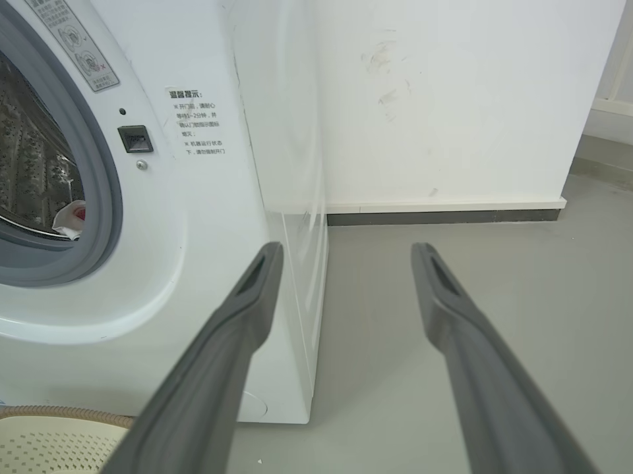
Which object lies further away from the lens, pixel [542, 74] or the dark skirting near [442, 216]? The dark skirting near [442, 216]
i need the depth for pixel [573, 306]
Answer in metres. 0.659 m
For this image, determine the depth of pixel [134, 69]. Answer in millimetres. 225 mm
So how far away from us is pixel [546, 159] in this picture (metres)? 0.806 m
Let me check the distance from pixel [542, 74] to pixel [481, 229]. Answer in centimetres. 41.8 cm
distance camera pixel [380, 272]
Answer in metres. 0.820 m
